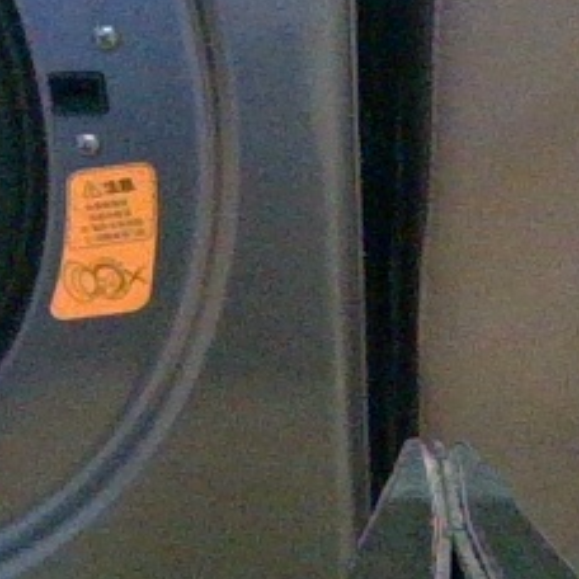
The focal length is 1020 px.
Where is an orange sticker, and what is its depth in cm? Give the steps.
Location: (110, 242)
Edge pixels: (67, 238), (156, 246)
Span in the image = √((156 − 67)² + (246 − 238)²) = 89 px
Actual span ≈ 3.1 cm
Distance from the camera = focal length × actual span ÷ span in the image = 1020 × 3.1 ÷ 89 = 35.5 cm
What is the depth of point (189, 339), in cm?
37.3
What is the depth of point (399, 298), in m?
0.41
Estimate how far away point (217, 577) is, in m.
0.43
